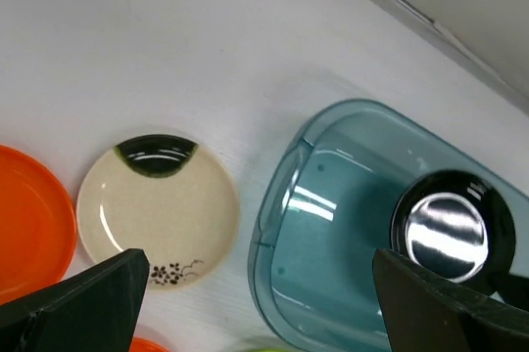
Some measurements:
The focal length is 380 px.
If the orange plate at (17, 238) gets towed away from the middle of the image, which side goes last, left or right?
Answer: right
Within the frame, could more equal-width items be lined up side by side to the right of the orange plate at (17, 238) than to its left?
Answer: yes
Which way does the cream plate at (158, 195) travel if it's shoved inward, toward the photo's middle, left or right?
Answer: right
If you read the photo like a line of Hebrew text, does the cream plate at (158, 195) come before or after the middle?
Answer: after
